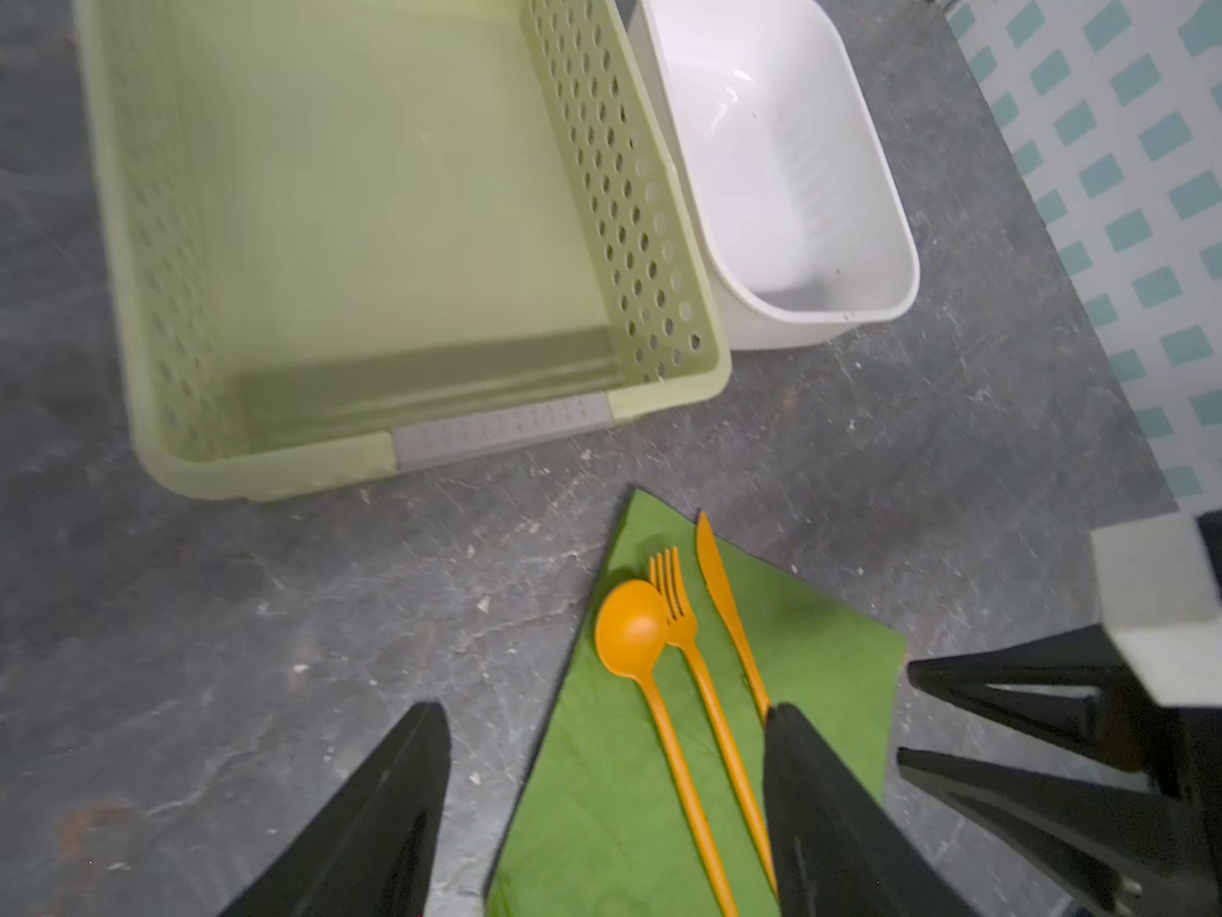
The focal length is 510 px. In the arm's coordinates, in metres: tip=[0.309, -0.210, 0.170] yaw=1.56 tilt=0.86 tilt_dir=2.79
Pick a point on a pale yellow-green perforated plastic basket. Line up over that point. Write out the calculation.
Pale yellow-green perforated plastic basket: at (621, 199)
Where the gripper would land: (473, 675)
Gap right in the image ~ 0.055 m
Gap up in the image ~ 0.221 m
Image right, in the arm's axes = (cos(yaw), sin(yaw)) = (cos(1.56), sin(1.56)) = (0.011, 1.000)
Image up, in the arm's axes = (-sin(yaw), cos(yaw)) = (-1.000, 0.011)
Move = gap right * image right + gap up * image up = 0.055 * (0.011, 1.000) + 0.221 * (-1.000, 0.011) = (-0.220, 0.057) m
New position = tip + move = (0.309, -0.210) + (-0.220, 0.057) = (0.089, -0.153) m
Length of the move = sqrt((-0.220)**2 + 0.057**2) = 0.227 m
Already lined up (within 0.02 m)? 0.227 >= 0.02, so no
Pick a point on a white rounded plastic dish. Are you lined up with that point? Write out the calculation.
White rounded plastic dish: at (772, 325)
Where the gripper would land: (473, 675)
Gap right in the image ~ 0.145 m
Gap up in the image ~ 0.168 m
Image right, in the arm's axes = (cos(yaw), sin(yaw)) = (cos(1.56), sin(1.56)) = (0.011, 1.000)
Image up, in the arm's axes = (-sin(yaw), cos(yaw)) = (-1.000, 0.011)
Move = gap right * image right + gap up * image up = 0.145 * (0.011, 1.000) + 0.168 * (-1.000, 0.011) = (-0.166, 0.147) m
New position = tip + move = (0.309, -0.210) + (-0.166, 0.147) = (0.143, -0.063) m
Length of the move = sqrt((-0.166)**2 + 0.147**2) = 0.222 m
Lined up (within 0.02 m)? 0.222 >= 0.02, so no
